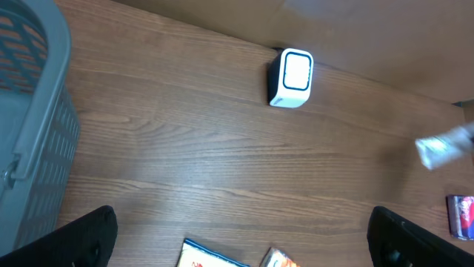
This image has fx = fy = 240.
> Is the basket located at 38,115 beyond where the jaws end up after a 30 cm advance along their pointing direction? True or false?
false
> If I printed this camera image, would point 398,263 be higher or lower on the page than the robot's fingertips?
lower
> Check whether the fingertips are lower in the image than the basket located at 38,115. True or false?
true
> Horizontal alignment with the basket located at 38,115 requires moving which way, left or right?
left
